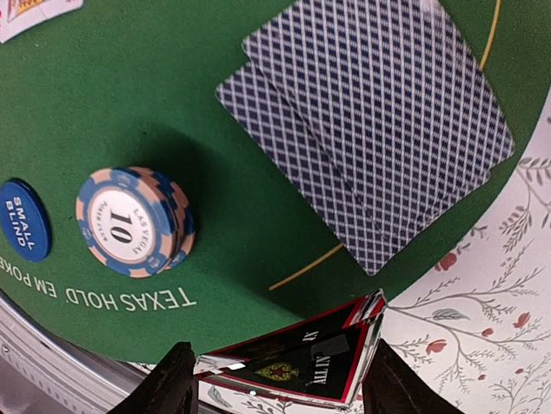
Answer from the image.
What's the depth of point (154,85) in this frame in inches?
3.7 inches
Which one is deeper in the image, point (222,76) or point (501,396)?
Point (501,396)
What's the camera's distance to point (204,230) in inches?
4.4 inches
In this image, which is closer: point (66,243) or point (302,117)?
Point (302,117)
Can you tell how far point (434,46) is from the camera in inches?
3.0 inches
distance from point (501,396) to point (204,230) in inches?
9.4 inches
